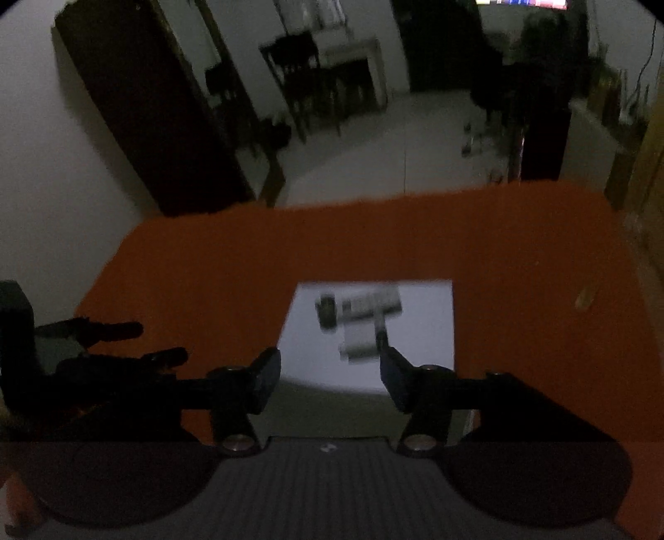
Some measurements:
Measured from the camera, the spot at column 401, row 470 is 5.0 centimeters away.
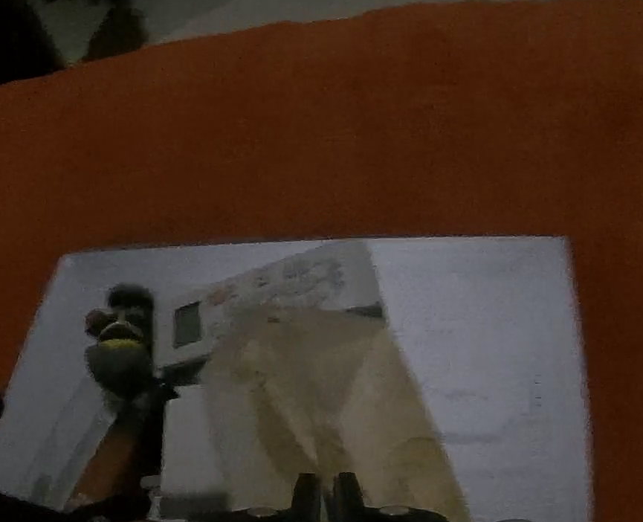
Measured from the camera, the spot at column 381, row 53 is 55.1 centimeters away.
